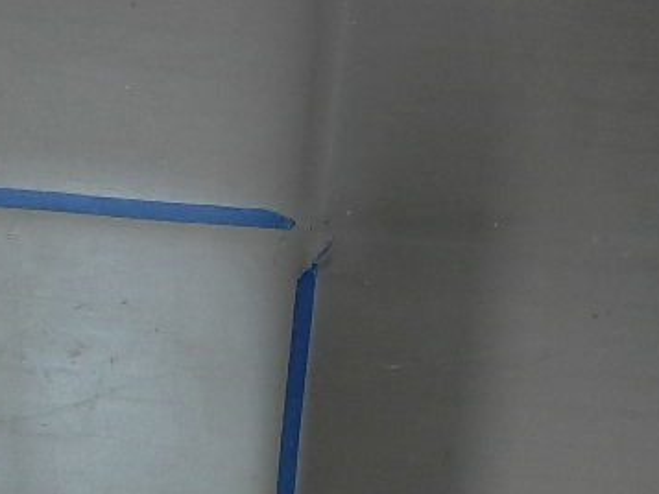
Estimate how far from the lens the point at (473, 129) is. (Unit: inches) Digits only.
18

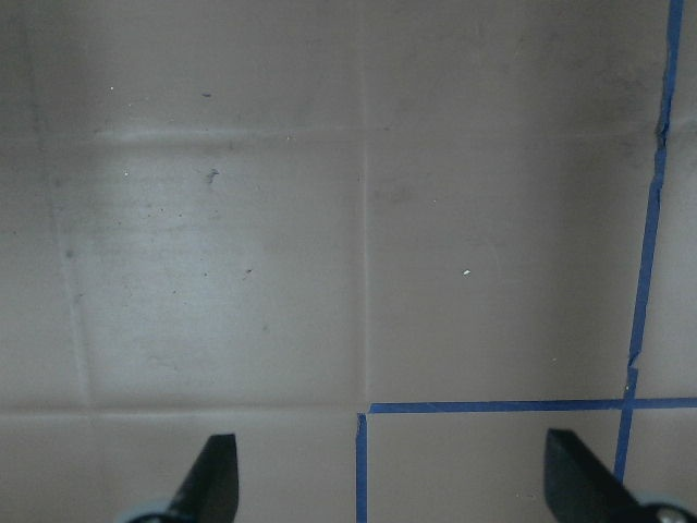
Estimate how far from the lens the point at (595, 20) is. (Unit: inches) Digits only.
15

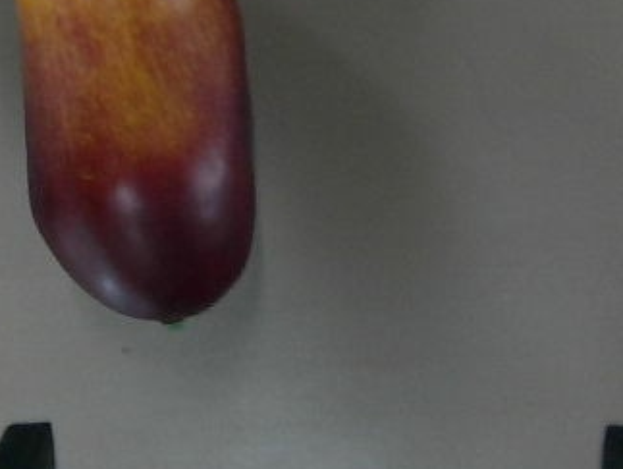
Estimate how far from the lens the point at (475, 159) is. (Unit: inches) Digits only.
11

